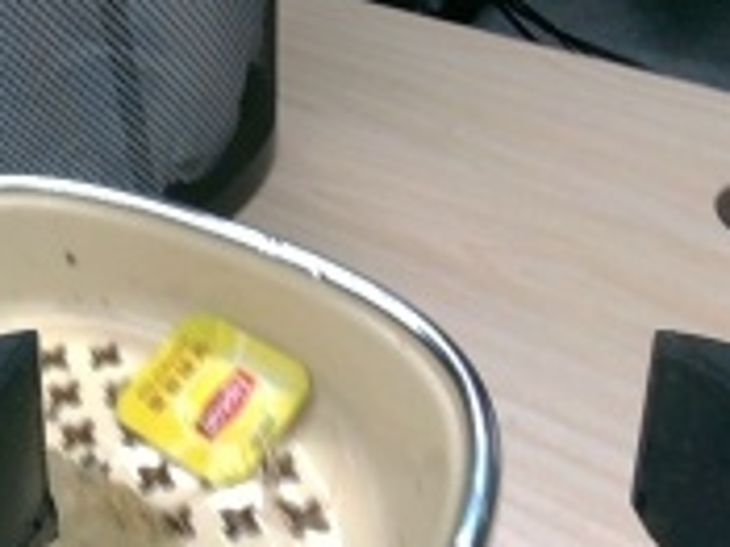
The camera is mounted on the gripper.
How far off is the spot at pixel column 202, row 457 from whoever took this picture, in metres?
about 0.162 metres
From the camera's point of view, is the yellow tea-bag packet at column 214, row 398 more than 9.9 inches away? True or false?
false
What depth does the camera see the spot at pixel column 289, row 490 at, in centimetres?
about 15.8 centimetres
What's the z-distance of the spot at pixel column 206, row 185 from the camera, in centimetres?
about 37.0 centimetres
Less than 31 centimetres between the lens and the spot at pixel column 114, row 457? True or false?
true
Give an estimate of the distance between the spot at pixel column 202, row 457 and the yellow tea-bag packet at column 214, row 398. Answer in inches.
about 0.5 inches
